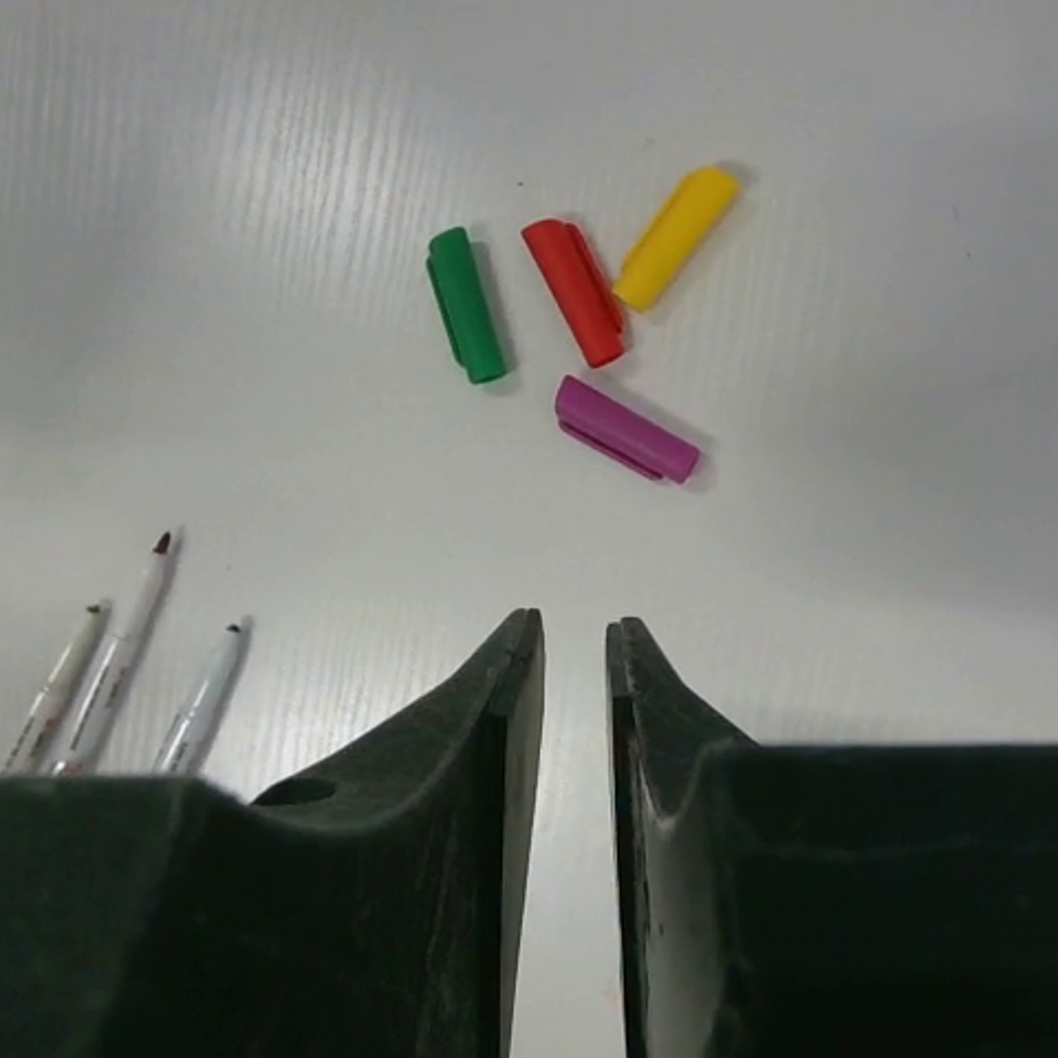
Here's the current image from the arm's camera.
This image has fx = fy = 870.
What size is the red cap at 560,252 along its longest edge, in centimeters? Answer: 4.1 centimeters.
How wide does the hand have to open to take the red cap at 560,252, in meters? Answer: 0.015 meters.
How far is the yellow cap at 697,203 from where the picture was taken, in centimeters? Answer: 22.5 centimeters.
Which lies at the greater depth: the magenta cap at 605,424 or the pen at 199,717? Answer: The pen.
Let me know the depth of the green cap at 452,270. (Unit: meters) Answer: 0.235 meters.
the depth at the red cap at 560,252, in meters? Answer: 0.231 meters.
